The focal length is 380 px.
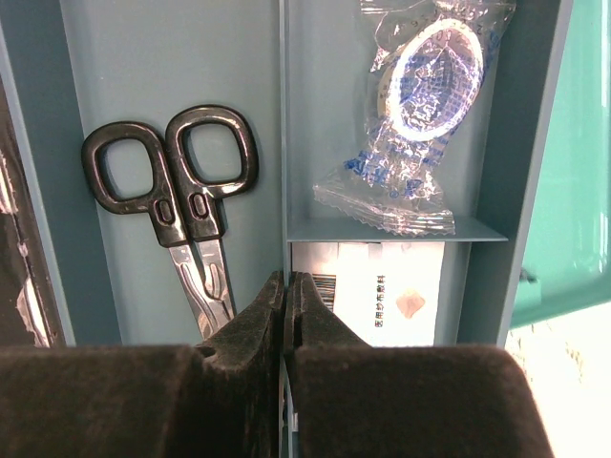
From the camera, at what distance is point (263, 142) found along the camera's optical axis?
0.477ft

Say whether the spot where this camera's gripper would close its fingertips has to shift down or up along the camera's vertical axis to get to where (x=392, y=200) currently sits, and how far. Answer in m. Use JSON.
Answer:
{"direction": "up", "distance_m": 0.030}

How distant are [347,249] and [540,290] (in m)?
0.158

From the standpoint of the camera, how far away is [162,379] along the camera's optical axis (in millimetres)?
32

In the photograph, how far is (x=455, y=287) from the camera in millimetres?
164

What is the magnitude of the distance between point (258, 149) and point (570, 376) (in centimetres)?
37.1

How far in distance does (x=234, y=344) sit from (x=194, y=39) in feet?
0.350

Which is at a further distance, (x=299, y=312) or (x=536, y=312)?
(x=536, y=312)

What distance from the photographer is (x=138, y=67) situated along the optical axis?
5.10 inches

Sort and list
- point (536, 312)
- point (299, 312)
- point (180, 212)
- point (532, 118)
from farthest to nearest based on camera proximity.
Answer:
point (536, 312), point (180, 212), point (532, 118), point (299, 312)

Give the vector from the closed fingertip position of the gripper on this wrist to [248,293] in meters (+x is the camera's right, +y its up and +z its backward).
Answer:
(-0.018, -0.008, -0.010)

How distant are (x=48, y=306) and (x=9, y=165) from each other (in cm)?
11.7

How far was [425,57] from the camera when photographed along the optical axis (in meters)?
0.127

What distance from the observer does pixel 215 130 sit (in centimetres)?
14.1

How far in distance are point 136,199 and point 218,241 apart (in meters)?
0.034

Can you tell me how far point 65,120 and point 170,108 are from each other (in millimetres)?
34

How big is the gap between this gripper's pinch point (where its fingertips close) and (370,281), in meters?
0.036

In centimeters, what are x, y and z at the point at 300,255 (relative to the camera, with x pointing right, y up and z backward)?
(-0.3, -1.0, -15.1)

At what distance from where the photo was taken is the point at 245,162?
0.141 metres

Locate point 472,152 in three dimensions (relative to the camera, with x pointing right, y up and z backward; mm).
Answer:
(64, 31, -145)

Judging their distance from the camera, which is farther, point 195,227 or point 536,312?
point 536,312

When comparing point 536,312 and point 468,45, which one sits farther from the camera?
point 536,312

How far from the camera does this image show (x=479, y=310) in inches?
6.03

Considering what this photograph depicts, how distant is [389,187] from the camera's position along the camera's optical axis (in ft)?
0.470

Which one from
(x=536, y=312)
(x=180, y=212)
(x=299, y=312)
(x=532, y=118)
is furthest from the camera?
(x=536, y=312)

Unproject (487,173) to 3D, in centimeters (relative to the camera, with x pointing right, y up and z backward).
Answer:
(6.9, 2.2, -14.4)

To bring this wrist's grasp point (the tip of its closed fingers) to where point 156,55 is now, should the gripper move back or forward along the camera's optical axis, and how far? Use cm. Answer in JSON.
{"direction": "back", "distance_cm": 2.0}
